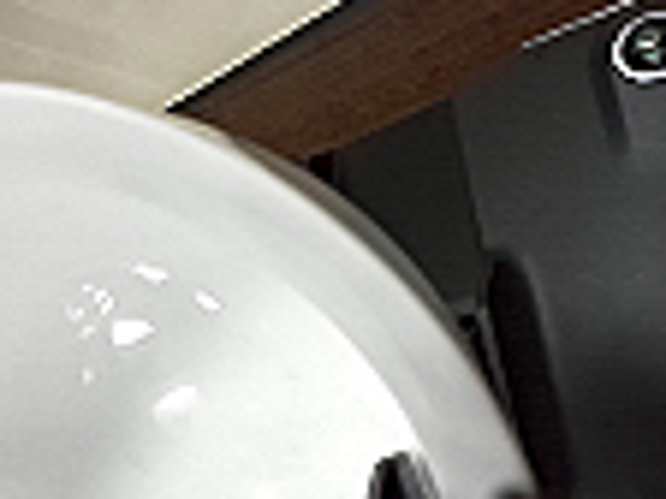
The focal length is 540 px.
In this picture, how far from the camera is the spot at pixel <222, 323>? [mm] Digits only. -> 155
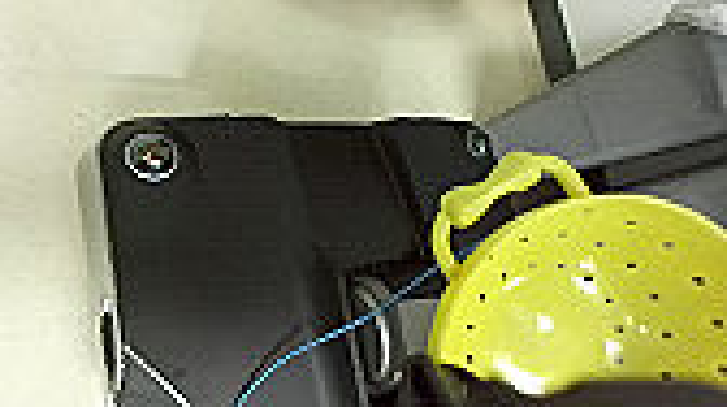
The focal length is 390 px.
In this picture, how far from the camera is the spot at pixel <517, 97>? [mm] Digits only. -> 1313
